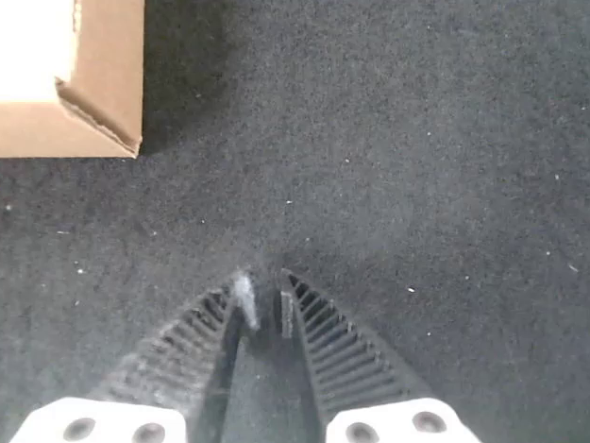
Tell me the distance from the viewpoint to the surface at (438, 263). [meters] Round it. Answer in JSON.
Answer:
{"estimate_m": 0.14}
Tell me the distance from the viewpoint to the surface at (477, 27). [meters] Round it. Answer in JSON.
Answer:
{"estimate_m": 0.15}
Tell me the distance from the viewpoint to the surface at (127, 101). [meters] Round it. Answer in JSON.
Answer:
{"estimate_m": 0.13}
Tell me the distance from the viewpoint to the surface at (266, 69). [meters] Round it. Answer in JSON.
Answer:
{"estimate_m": 0.15}
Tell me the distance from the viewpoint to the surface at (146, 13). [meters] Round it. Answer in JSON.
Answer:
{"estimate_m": 0.15}
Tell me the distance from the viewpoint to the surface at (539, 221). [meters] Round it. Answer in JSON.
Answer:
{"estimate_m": 0.14}
